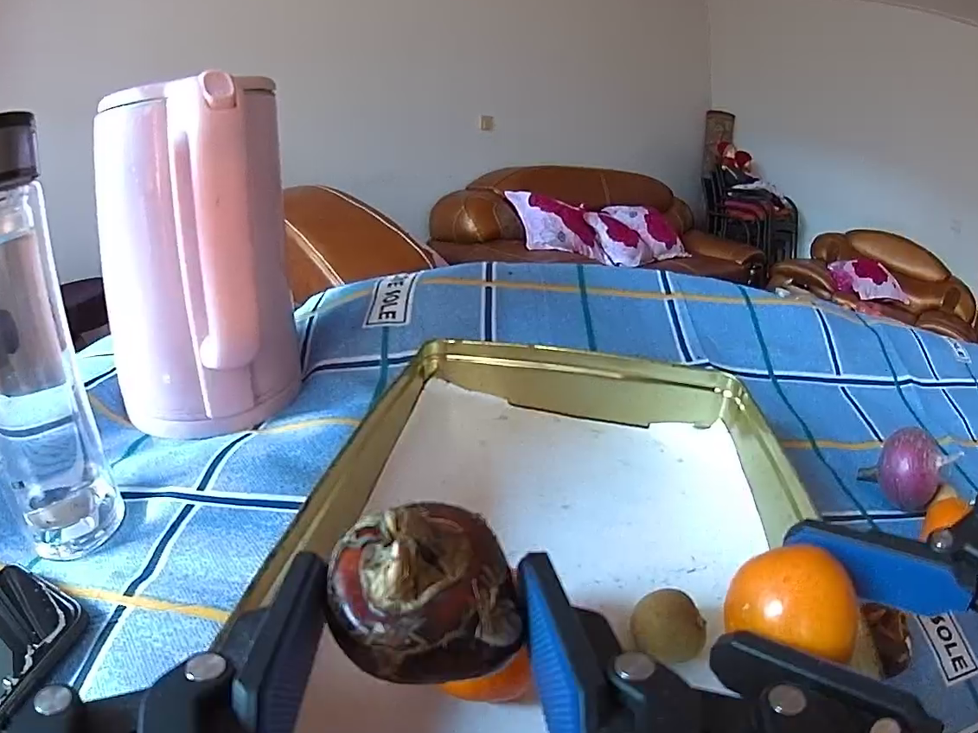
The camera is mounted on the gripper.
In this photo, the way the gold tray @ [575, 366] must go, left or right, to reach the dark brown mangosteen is left.
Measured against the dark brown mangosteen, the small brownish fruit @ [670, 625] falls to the right in the image.
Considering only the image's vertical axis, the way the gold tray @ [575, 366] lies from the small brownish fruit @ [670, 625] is up.
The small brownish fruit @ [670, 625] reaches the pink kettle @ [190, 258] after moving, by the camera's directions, 20.7 centimeters left, 15.8 centimeters up and 9.4 centimeters forward.
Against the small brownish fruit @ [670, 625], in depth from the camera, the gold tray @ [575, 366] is farther.
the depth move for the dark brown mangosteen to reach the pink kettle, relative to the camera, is farther
